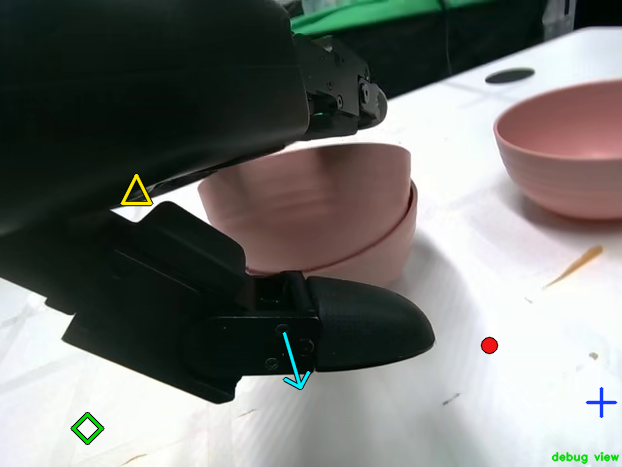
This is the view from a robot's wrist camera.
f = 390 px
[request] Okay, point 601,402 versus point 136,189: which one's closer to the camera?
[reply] Point 136,189.
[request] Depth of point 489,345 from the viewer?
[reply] Approximately 19.4 centimeters.
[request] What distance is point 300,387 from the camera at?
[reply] Approximately 20.5 centimeters.
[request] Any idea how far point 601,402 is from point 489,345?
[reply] Approximately 4.9 centimeters.
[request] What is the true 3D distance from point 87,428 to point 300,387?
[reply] Approximately 12.7 centimeters.
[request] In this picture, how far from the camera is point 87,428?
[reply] Approximately 21.9 centimeters.
